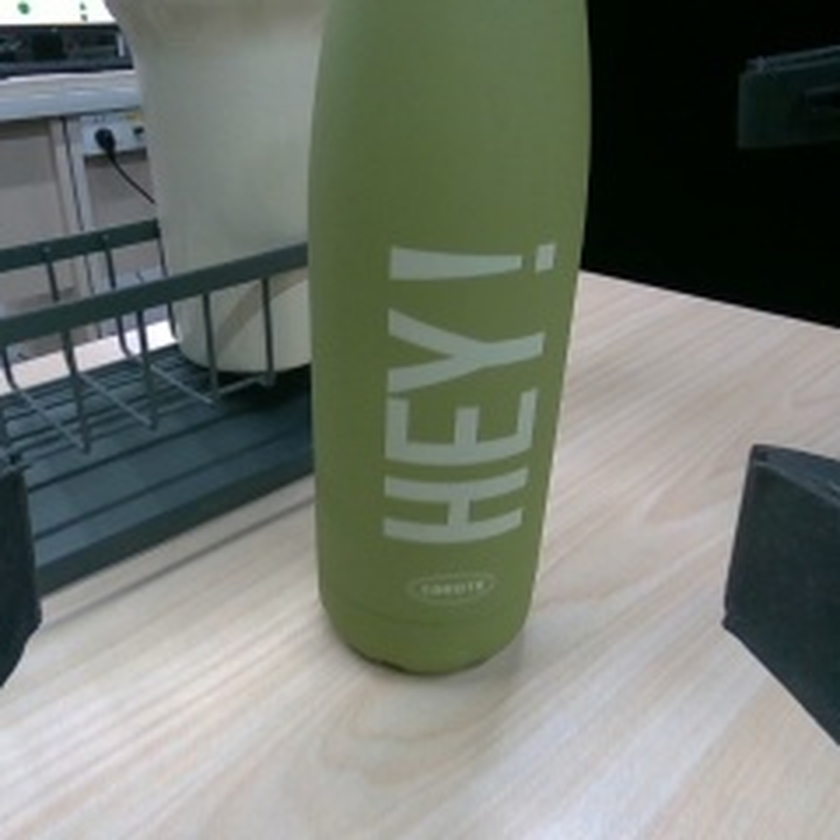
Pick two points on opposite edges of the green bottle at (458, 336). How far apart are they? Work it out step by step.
Real span ≈ 6.3 cm
Opposite edges: (313, 336), (565, 336)
Span in pixels = 565 − 313 = 252 px
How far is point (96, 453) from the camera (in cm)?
31.2
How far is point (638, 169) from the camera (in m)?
0.875
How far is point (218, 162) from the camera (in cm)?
28.3
